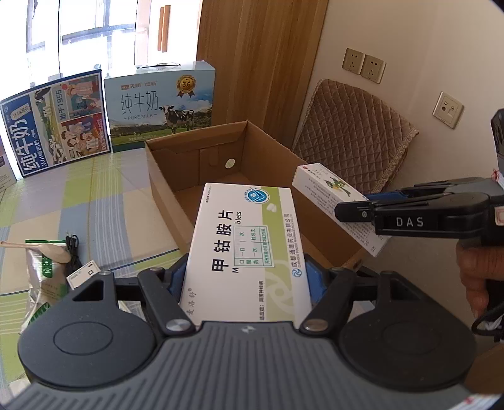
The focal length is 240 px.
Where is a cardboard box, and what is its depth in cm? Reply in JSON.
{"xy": [161, 100], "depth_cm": 50.5}
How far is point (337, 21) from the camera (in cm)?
64.7
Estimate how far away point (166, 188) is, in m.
0.294
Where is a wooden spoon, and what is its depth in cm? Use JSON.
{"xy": [58, 254], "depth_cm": 27.9}
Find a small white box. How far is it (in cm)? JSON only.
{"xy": [245, 272], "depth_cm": 12.5}
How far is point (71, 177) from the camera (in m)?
0.446
